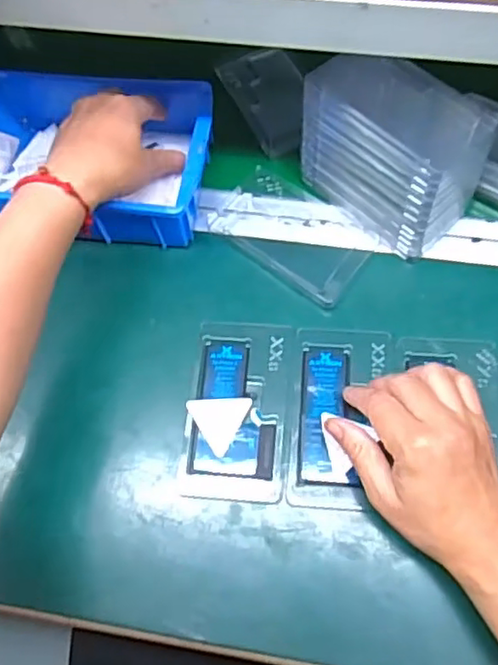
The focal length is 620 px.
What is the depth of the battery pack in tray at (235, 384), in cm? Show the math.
Edges: (241, 323), (230, 501)
Real span ~ 13.1 cm
Span in the image = sqrt((241 - 230)**2 + (501 - 323)**2) = 178 px
Depth = focal length * real span / span in the image = 620 * 13.1 / 178 = 45.6 cm
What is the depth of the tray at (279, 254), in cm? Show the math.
Edges: (203, 193), (349, 287)
Real span ~ 14.7 cm
Span in the image = sqrt((349 - 203)**2 + (287 - 193)**2) = 174 px
Depth = focal length * real span / span in the image = 620 * 14.7 / 174 = 52.4 cm
